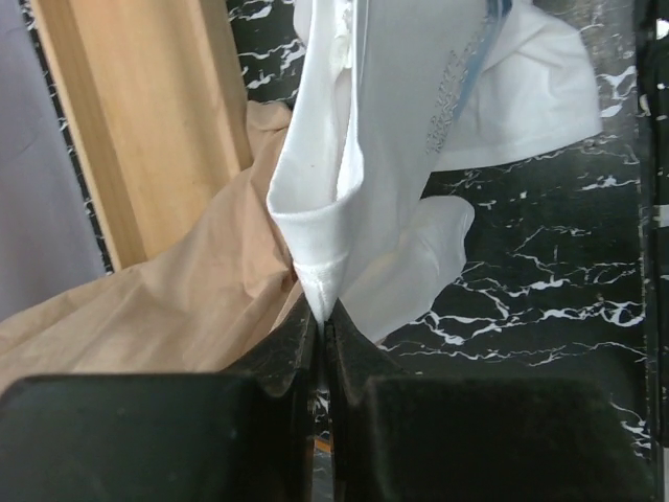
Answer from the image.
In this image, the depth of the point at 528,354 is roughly 0.448 metres.
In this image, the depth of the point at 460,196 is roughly 0.430 metres.
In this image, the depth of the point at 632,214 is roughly 0.381 metres.
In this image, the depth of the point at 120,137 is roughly 0.557 metres.
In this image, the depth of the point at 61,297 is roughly 0.463 metres.
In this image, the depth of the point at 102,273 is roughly 0.648 metres.
